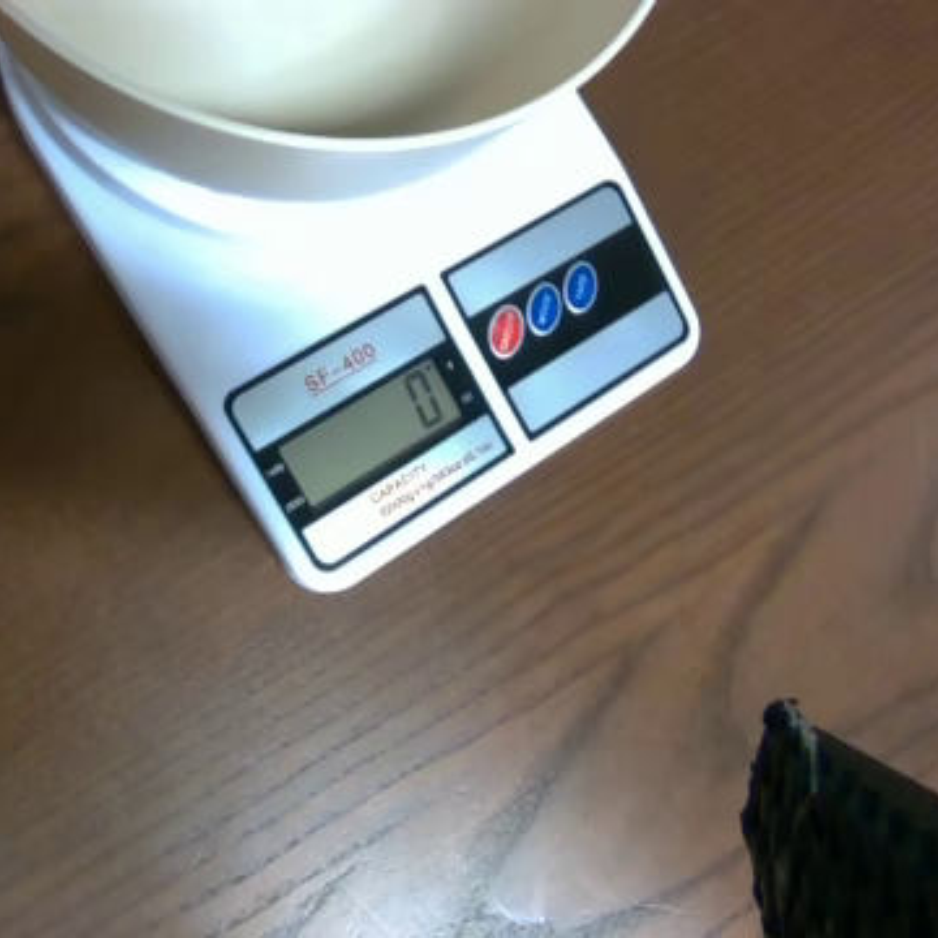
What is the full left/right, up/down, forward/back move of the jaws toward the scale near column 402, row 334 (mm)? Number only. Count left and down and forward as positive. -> (-14, -2, 159)
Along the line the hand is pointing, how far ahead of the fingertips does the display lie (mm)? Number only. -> 150
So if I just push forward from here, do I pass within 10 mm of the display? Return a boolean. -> false
